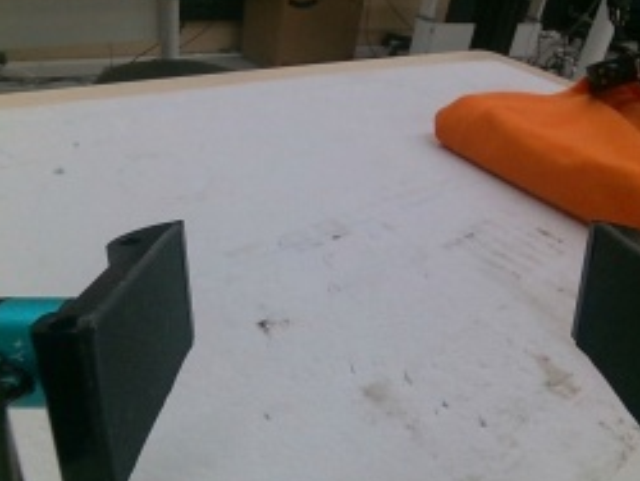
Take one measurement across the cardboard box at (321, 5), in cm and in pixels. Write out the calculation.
Real size ≈ 56.1 cm
Edges: (247, 5), (362, 5)
Size in pixels = 362 − 247 = 115 px
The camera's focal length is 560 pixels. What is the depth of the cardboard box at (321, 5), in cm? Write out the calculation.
Depth = focal length × real size ÷ size in pixels = 560 × 56.1 ÷ 115 = 273.2 cm
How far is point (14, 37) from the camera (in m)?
1.624
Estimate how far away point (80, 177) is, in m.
0.290
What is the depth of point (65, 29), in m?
1.700
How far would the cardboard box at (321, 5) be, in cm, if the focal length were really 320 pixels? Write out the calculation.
Depth = focal length × real size ÷ size in pixels = 320 × 56.1 ÷ 115 = 156.1 cm
